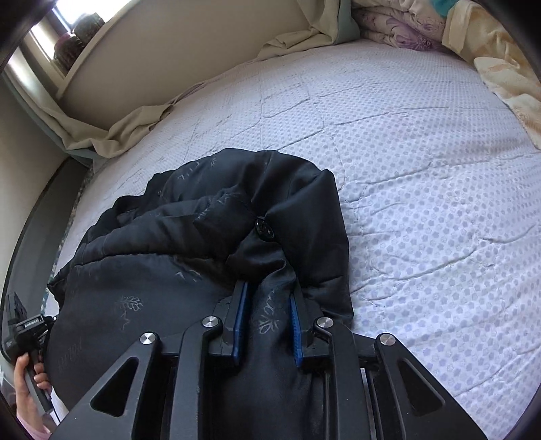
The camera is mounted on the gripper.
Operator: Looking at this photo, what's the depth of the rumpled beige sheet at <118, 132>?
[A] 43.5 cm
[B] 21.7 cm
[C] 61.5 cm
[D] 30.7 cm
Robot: C
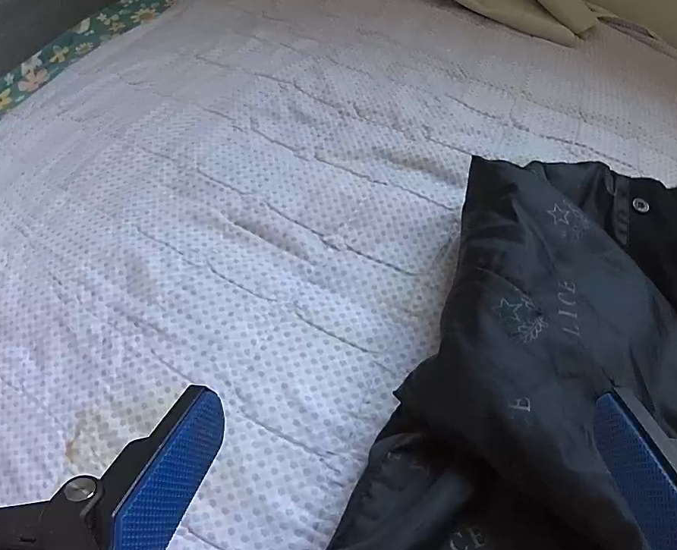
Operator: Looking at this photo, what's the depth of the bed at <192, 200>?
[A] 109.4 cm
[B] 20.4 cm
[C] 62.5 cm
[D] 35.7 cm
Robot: D
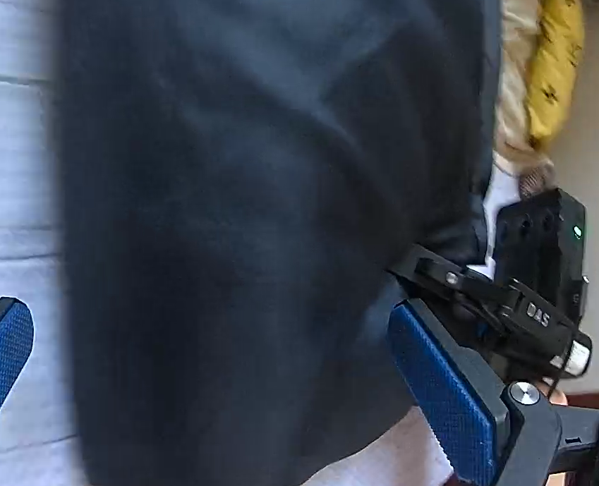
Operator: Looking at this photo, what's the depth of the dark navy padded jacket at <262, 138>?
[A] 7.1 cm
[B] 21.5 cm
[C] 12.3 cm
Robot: C
